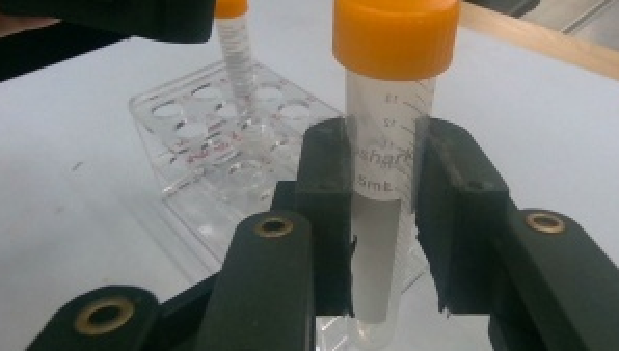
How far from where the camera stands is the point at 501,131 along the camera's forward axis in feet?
1.073

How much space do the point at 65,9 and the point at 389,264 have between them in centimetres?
8.5

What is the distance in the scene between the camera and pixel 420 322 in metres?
0.224

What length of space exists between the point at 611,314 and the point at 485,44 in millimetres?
429

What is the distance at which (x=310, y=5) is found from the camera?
50.5 centimetres

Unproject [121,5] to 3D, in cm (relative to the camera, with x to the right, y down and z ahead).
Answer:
(-3.7, -3.4, 9.2)

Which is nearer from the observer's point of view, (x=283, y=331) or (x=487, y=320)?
(x=283, y=331)

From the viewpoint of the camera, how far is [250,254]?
63 millimetres

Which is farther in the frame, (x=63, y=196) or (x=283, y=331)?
(x=63, y=196)

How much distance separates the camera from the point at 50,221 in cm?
28.9

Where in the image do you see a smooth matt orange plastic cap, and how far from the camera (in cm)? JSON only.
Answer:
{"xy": [395, 25], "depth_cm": 6.1}

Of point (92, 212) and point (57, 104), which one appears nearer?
point (92, 212)

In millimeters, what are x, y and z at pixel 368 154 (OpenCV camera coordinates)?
(11, -4, 79)

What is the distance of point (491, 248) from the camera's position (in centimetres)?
6.9

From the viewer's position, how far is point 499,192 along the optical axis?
6.7cm

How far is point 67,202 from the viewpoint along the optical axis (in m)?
0.300

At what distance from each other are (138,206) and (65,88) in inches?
6.69

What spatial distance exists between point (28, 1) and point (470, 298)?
100 millimetres
